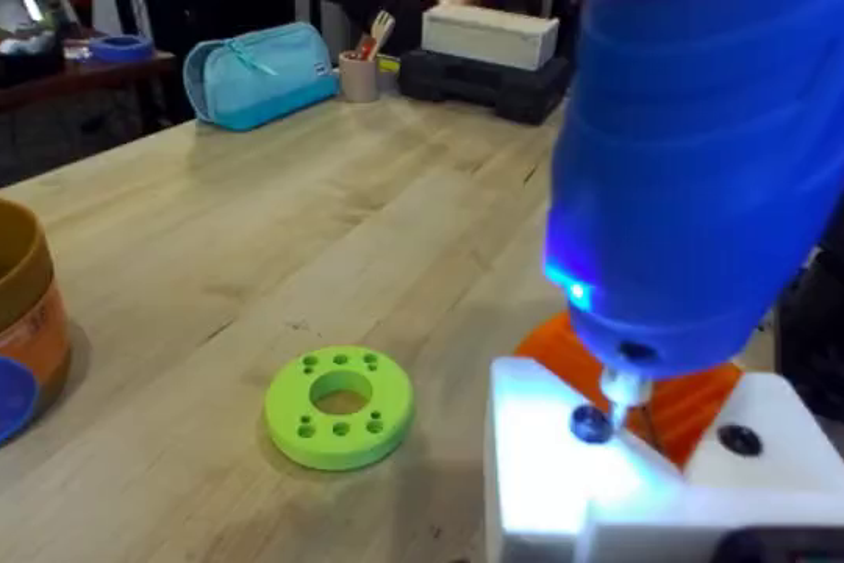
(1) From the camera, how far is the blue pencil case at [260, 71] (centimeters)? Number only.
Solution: 70.5
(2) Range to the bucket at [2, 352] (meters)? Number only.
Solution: 0.304
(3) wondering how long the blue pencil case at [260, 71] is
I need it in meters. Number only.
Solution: 0.200
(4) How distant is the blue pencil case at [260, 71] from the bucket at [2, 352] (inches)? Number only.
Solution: 19.8
